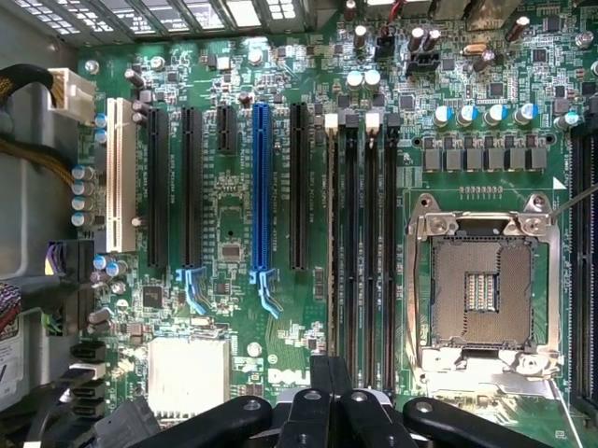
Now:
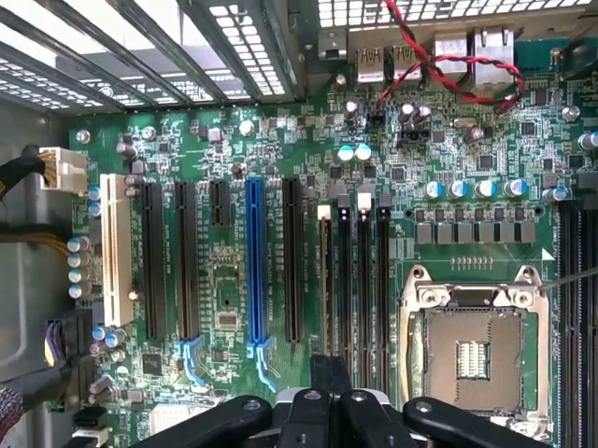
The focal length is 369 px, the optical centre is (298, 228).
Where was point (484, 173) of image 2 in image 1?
[494, 100]
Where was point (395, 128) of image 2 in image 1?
[405, 56]
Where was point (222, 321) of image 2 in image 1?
[225, 252]
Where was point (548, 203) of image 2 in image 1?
[560, 131]
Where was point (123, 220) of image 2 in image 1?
[129, 145]
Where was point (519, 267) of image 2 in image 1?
[530, 196]
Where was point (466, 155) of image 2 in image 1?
[476, 83]
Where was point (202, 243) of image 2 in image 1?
[207, 172]
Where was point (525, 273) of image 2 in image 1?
[536, 201]
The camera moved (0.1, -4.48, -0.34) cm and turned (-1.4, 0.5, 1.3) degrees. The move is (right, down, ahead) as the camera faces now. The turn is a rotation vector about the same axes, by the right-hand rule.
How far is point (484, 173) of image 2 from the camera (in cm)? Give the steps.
In image 1: (494, 100)
Lens distortion: small
With the camera's turn undone = (494, 100) rotated by (1.4, -0.5, -1.3) degrees = (489, 86)
Shift in y = 86 - 173 = -87 px
Pixels from centre = 86 - 228 = -142 px
Depth = (focal length · move down - pixels from centre · move ahead) / shift = (369 · (-4.48) - (-142) · (-0.34)) / (-87) = (-1653.12 - 48.28) / (-87) = -1701.4 / (-87) = 19.6 cm
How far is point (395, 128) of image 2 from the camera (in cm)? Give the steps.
In image 1: (405, 56)
Lens distortion: small
With the camera's turn undone = (405, 56) rotated by (1.4, -0.5, -1.3) degrees = (399, 43)
Shift in y = 43 - 128 = -85 px
Pixels from centre = 43 - 228 = -185 px
Depth = (focal length · move down - pixels from centre · move ahead) / shift = (369 · (-4.48) - (-185) · (-0.34)) / (-85) = (-1653.12 - 62.9) / (-85) = -1716.02 / (-85) = 20.2 cm
